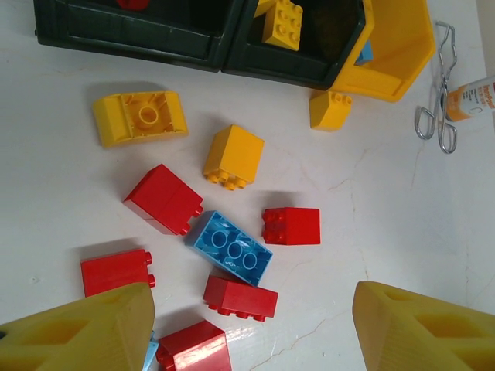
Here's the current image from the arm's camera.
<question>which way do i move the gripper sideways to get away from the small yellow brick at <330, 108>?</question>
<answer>left</answer>
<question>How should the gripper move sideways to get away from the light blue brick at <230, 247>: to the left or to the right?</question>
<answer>right</answer>
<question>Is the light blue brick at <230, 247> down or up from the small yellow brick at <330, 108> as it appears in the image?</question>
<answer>down</answer>
